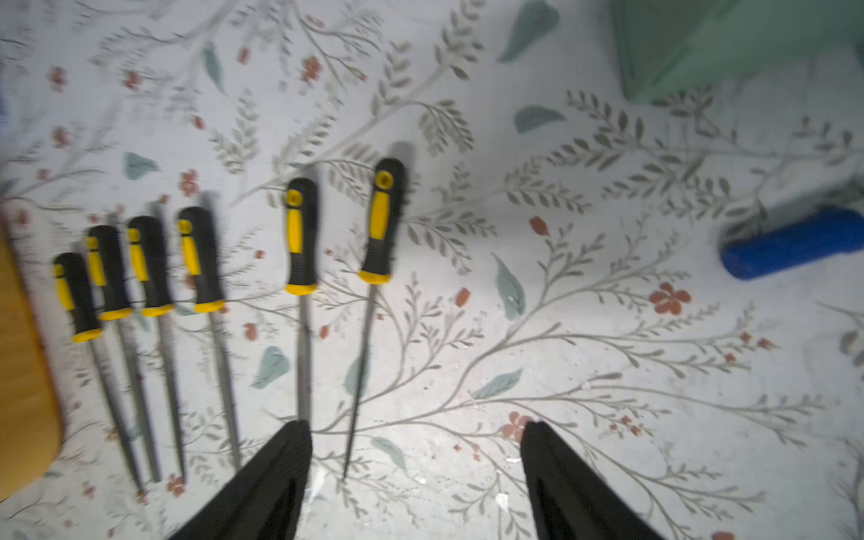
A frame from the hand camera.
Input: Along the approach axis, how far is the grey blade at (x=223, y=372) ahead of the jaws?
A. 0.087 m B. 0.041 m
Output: A
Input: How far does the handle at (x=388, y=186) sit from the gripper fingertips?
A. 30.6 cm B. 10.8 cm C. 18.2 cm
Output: B
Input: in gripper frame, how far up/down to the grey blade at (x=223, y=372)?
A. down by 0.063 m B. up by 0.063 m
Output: A
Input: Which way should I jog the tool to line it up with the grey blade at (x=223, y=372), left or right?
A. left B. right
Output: A
